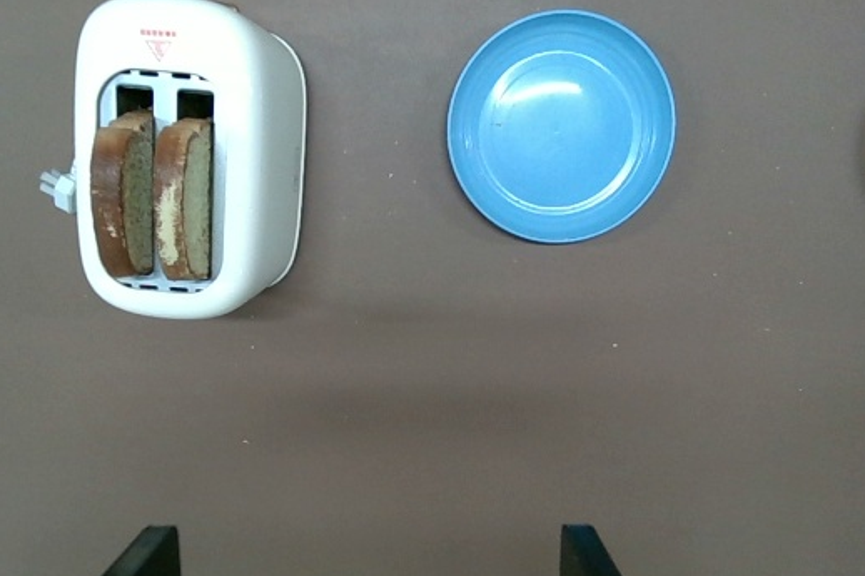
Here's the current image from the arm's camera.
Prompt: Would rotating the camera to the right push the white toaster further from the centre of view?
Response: yes

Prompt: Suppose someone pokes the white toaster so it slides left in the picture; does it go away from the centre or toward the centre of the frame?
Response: away from the centre

